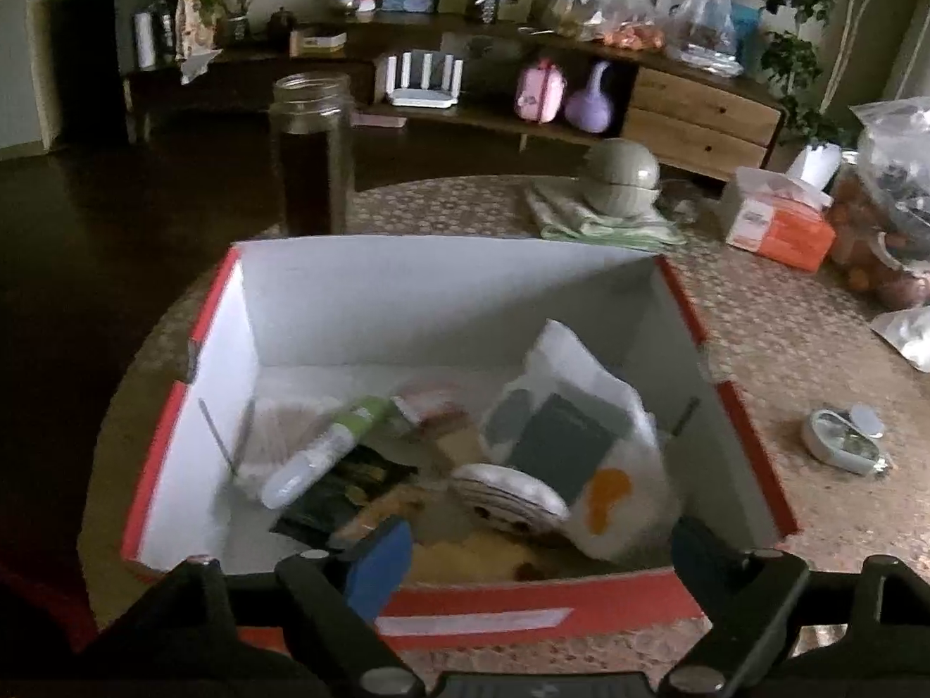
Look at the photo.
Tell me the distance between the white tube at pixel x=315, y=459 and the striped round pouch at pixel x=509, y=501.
about 11.3 centimeters

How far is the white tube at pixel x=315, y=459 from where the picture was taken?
about 26.4 centimeters

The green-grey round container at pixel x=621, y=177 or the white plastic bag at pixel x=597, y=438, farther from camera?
the green-grey round container

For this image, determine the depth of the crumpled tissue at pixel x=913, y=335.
about 53.3 centimeters

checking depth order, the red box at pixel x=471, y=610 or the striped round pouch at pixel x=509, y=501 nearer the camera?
the red box

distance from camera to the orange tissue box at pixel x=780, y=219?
about 55.2 centimeters

